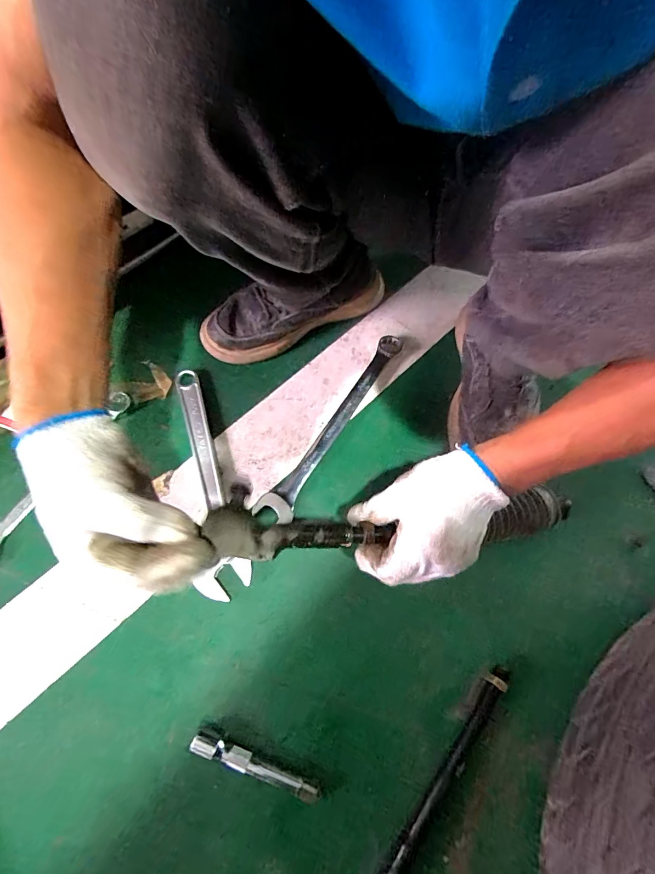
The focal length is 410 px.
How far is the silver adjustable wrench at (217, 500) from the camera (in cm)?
49.7
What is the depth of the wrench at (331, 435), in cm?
53.2
